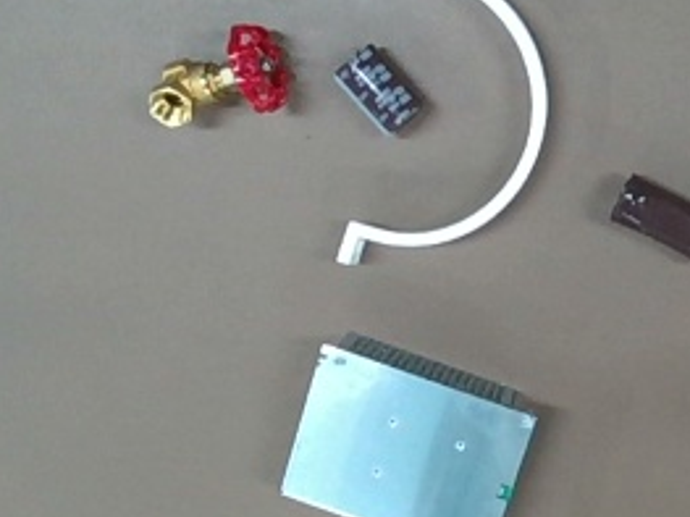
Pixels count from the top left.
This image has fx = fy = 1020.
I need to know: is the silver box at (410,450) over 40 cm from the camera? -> Yes
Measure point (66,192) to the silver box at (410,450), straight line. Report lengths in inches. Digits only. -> 10.5
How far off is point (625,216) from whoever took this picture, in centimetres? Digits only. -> 55.8
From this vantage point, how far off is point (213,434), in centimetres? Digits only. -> 66.4
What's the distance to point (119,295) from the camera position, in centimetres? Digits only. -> 66.3
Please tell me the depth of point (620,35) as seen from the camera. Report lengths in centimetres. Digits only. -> 56.1
